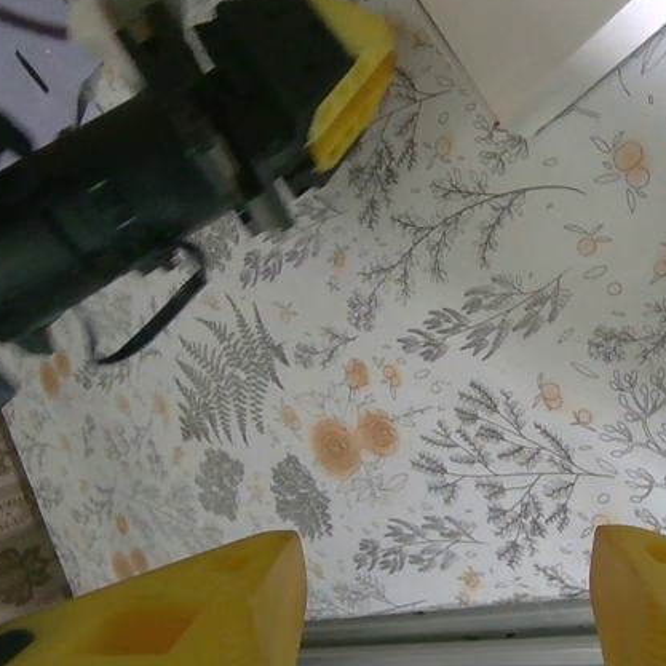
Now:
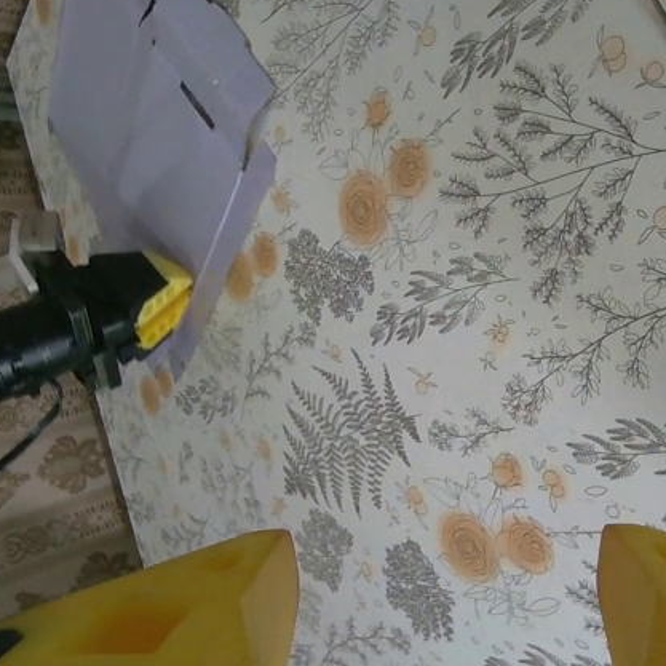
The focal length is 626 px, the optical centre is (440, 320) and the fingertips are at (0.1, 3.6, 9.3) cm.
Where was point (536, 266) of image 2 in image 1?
[359, 198]
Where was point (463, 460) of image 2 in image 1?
[323, 373]
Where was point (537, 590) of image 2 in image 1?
[390, 469]
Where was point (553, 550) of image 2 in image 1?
[397, 432]
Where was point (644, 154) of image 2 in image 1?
[423, 99]
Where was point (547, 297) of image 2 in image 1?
[369, 223]
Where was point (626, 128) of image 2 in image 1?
[410, 80]
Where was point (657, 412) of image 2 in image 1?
[455, 300]
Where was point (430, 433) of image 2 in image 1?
[295, 356]
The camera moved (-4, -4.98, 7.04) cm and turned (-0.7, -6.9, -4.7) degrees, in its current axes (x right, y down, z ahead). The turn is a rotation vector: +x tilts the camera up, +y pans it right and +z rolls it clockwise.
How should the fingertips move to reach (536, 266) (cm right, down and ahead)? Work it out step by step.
Same point in image 1: (359, 198)
Lens distortion: small
Without the rotation = (359, 198) rotated by (0.7, 6.9, 4.7) degrees = (445, 188)
Disparity in x = 445 - 536 = -91 px
Pixels from centre = 445 - 440 = 5 px
Depth = (focal length * move right - pixels from centre * move ahead) / disparity = (626 * (-4) - 5 * 7.04) / (-91) = (-2504 - 35.2) / (-91) = -2539.2 / (-91) = 27.9 cm
Right of the camera = (x - centre x) * depth / focal length = (536 - 440) * 27.9 / 626 = 4.3 cm
Down from the camera = (y - centre y) * depth / focal length = (266 - 320) * 27.9 / 626 = -2.4 cm
Offset = (right, down, depth) - fingertips = (4.3, -2.4, 27.9) - (0.1, 3.6, 9.3) = (4.2, -6.0, 18.6) cm
If I closed now, would that point be between the fingertips? no
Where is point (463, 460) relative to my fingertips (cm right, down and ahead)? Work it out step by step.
Same point in image 1: (323, 373)
Lens distortion: small
Without the rotation = (323, 373) rotated by (0.7, 6.9, 4.7) degrees = (396, 358)
Disparity in y = 358 - 460 = -102 px
Pixels from centre = 358 - 320 = 38 px
Depth = (focal length * move down - pixels from centre * move ahead) / disparity = (626 * (-4.98) - 38 * 7.04) / (-102) = (-3117.48 - 267.52) / (-102) = -3385 / (-102) = 33.2 cm
Right of the camera = (x - centre x) * depth / focal length = (463 - 440) * 33.2 / 626 = 1.2 cm
Down from the camera = (y - centre y) * depth / focal length = (460 - 320) * 33.2 / 626 = 7.4 cm
Offset = (right, down, depth) - fingertips = (1.2, 7.4, 33.2) - (0.1, 3.6, 9.3) = (1.1, 3.8, 23.9) cm
If I closed now, would that point be between the fingertips? no
